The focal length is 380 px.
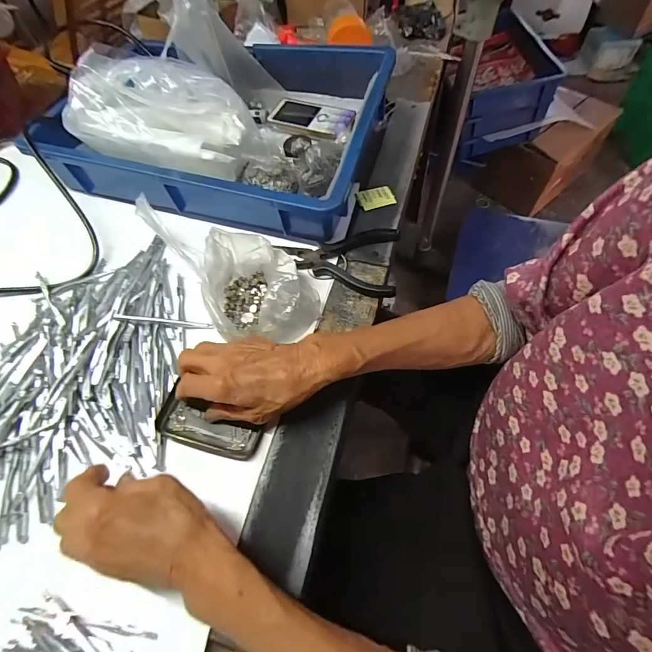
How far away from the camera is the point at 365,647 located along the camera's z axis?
8.74 inches

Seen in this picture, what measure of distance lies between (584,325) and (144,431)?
35.4cm

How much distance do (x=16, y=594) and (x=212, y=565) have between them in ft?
0.611

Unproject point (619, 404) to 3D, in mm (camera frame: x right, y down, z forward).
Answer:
(173, 46, 220)

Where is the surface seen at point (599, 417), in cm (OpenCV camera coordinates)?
(17.0, 5.7, 23.4)

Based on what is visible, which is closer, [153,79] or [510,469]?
[510,469]

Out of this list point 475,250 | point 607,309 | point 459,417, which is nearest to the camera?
point 607,309

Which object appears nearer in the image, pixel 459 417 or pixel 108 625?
pixel 108 625

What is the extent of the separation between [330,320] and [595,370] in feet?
0.765

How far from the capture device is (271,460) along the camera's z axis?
313 millimetres

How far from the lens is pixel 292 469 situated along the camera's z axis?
12.18 inches

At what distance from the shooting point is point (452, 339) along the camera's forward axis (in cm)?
33.1

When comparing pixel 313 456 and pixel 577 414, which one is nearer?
pixel 577 414

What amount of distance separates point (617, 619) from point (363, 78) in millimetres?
626

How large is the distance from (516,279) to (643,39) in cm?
239.9

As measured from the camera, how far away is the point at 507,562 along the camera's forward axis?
0.289m

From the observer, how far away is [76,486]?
0.253 metres

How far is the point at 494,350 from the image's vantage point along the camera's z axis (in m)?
0.344

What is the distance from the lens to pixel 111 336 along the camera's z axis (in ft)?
1.279

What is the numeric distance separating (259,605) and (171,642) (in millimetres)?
105

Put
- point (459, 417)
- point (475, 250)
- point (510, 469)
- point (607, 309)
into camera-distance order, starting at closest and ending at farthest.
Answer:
1. point (607, 309)
2. point (510, 469)
3. point (459, 417)
4. point (475, 250)

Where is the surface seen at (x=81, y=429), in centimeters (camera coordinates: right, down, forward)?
(-22.7, 9.6, 34.8)

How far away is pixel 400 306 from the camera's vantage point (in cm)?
124.3
